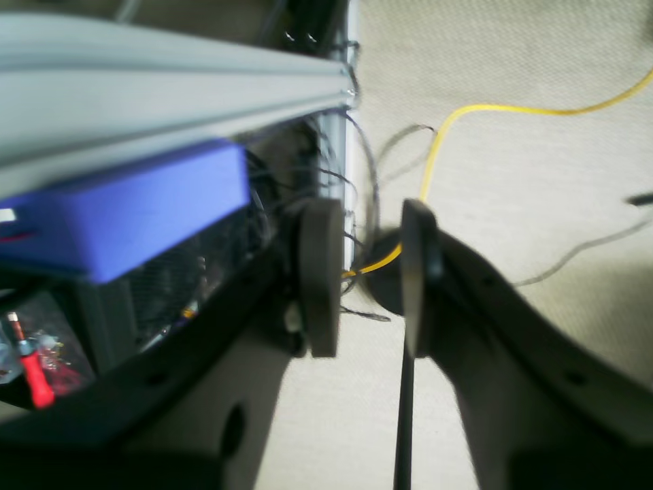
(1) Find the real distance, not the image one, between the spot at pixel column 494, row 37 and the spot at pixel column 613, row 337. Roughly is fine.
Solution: The real-world distance between the spot at pixel column 494, row 37 and the spot at pixel column 613, row 337 is approximately 14 inches.
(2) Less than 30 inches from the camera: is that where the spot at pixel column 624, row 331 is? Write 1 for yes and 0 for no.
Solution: 1
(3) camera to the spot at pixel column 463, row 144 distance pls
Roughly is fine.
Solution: Relative to the camera, the spot at pixel column 463, row 144 sits at a depth of 14 inches.
